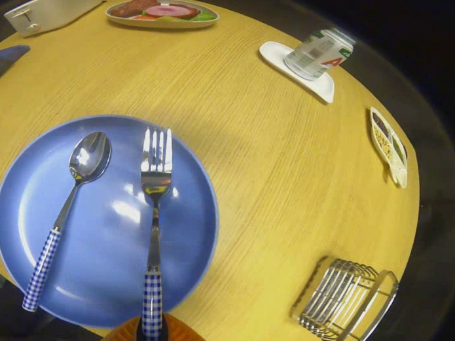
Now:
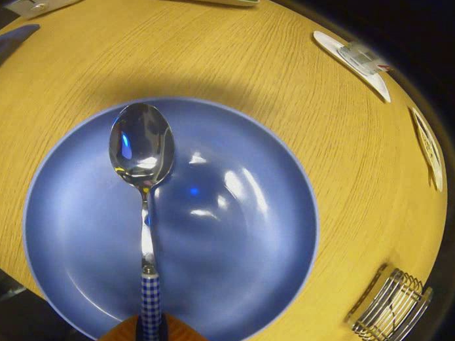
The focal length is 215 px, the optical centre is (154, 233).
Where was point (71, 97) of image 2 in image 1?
[42, 115]
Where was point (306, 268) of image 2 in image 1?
[216, 246]
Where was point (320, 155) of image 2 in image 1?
[236, 154]
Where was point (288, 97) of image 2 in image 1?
[210, 109]
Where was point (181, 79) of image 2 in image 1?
[122, 102]
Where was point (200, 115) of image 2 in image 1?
[125, 128]
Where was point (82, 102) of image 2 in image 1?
[50, 119]
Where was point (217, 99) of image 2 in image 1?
[145, 116]
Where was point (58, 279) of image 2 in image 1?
[14, 251]
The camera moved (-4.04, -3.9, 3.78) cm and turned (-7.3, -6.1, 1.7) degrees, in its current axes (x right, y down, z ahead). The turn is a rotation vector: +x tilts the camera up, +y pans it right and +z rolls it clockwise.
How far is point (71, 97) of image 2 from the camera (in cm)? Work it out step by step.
Same point in image 1: (42, 115)
Lens distortion: too large to triangulate
Depth ~ 13.4 cm
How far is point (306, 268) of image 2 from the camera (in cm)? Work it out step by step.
Same point in image 1: (216, 246)
Lens distortion: too large to triangulate
Depth ~ 12.4 cm
